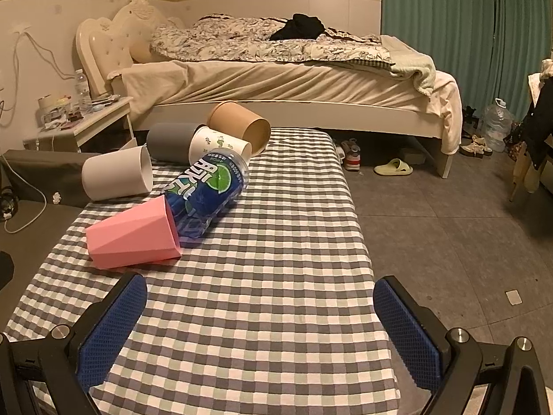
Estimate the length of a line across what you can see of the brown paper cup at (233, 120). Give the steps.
Physical size ≈ 11.3 cm
Opposite edges: (214, 108), (267, 142)
Size in pixels = √((267 − 214)² + (142 − 108)²) = 63 px
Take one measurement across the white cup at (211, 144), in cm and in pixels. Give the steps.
Physical size ≈ 9.1 cm
Opposite edges: (190, 145), (250, 144)
Size in pixels = √((250 − 190)² + (145 − 144)²) = 60 px
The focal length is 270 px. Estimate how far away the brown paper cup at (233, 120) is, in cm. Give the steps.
Distance = focal length × physical size / size in pixels = 270 × 11.3 / 63 = 48.4 cm
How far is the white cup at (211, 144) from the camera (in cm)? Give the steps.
Distance = focal length × physical size / size in pixels = 270 × 9.1 / 60 = 41.0 cm
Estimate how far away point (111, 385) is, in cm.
15.6
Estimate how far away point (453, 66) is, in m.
2.215
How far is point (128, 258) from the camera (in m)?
0.249
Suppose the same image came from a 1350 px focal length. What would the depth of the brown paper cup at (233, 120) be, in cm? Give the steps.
Distance = focal length × physical size / size in pixels = 1350 × 11.3 / 63 = 242.1 cm
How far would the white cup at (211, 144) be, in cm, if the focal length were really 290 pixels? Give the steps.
Distance = focal length × physical size / size in pixels = 290 × 9.1 / 60 = 44.0 cm
